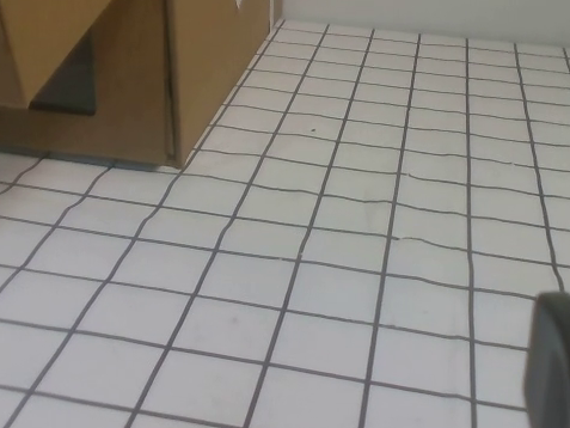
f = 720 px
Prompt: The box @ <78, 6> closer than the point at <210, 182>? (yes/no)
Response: yes

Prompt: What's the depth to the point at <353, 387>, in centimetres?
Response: The point at <353, 387> sits about 32.6 cm away.

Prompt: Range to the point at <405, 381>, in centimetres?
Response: Somewhere near 33.1 cm.

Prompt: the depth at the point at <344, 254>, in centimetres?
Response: That's 41.3 cm.

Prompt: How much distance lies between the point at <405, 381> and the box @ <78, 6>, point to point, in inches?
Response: 8.8 in

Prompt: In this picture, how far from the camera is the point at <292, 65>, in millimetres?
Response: That's 659 mm.

